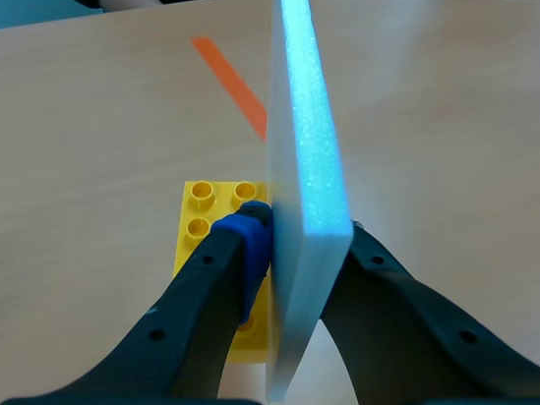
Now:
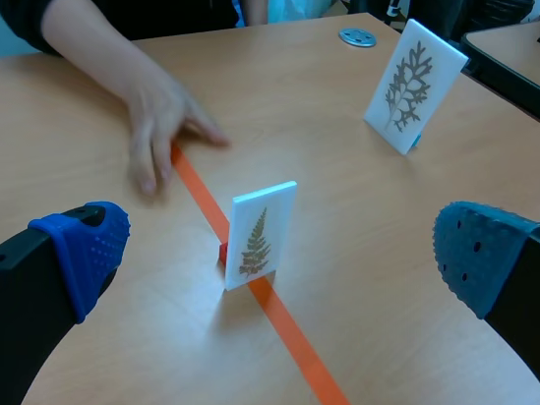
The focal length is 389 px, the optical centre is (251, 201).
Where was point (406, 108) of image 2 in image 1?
out of view
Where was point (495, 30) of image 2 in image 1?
out of view
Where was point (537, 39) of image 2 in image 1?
out of view
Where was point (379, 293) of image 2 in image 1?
out of view
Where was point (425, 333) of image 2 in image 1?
out of view
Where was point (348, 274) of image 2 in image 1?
out of view
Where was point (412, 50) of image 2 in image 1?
out of view
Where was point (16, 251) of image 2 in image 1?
on the gripper
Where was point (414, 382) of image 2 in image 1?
out of view
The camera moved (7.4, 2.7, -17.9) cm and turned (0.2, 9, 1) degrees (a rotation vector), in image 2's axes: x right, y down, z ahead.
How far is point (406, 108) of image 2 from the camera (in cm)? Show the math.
In image 1: out of view, so can't triangulate
Depth by eye ≈ 49.7 cm
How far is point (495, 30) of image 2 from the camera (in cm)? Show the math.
In image 1: out of view, so can't triangulate
Depth by eye ≈ 84.6 cm
